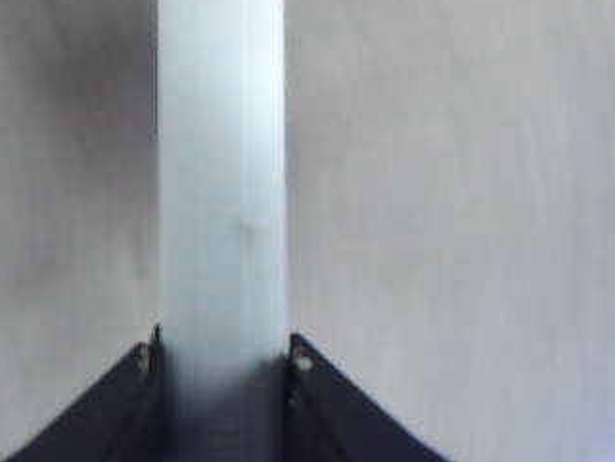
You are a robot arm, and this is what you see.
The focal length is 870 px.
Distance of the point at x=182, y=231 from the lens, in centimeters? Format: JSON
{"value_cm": 11.5}
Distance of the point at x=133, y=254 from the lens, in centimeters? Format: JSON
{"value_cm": 30.3}
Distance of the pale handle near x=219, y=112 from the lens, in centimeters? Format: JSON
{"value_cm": 11.4}
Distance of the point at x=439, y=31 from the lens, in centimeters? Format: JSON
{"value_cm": 32.4}
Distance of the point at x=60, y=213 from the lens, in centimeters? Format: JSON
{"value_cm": 30.4}
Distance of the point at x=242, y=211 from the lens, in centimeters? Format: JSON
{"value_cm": 11.5}
